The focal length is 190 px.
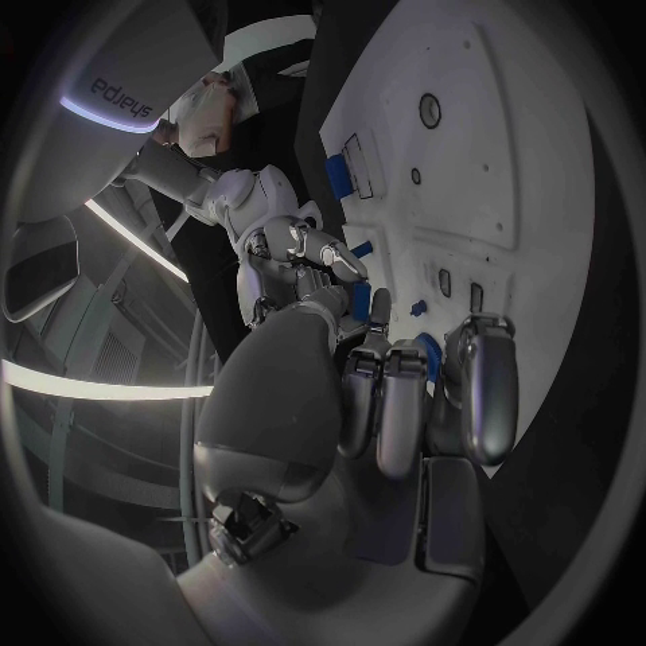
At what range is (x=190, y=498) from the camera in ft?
4.17

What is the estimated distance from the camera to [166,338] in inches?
85.11

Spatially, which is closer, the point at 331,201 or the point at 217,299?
the point at 331,201

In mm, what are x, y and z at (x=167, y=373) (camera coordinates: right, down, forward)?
(-2221, 557, 1975)

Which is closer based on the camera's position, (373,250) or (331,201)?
(373,250)

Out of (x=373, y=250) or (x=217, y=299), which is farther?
(x=217, y=299)

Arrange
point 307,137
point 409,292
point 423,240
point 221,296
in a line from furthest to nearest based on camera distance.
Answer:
1. point 221,296
2. point 307,137
3. point 409,292
4. point 423,240

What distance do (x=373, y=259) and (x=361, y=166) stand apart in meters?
0.12

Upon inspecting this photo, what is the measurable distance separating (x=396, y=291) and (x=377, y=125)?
0.616 feet

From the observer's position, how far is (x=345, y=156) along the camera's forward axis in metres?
0.23

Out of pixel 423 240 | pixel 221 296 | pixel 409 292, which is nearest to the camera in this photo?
pixel 423 240

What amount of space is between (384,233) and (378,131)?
11.4 centimetres

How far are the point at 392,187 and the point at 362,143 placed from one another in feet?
0.18

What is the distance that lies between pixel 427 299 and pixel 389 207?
103 mm

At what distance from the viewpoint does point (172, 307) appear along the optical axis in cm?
245.8

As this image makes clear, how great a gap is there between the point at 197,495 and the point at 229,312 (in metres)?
1.61

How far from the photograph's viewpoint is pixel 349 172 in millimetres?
250

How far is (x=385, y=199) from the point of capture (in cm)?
20.6

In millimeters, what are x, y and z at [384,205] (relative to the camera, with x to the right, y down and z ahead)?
(76, -125, 215)

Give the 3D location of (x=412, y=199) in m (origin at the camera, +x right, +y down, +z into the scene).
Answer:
(0.083, -0.096, 0.150)

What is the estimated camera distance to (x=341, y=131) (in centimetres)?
22.4

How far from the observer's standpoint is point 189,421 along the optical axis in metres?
1.72

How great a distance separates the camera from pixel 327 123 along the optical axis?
0.25m
